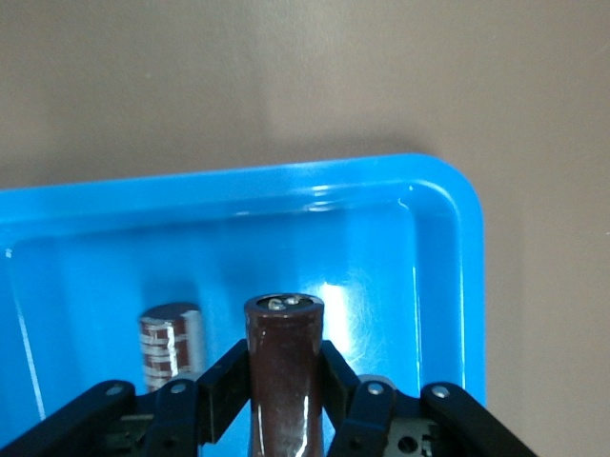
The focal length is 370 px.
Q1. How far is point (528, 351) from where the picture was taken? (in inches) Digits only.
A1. 8.9

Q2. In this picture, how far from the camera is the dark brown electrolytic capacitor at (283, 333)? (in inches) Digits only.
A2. 4.9

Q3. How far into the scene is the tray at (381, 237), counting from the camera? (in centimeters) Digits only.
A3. 20.4

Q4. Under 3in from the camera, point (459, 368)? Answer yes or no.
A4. no

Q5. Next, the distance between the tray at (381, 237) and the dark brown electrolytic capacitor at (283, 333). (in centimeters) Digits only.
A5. 9.8

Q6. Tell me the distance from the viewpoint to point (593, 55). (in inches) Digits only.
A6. 8.0

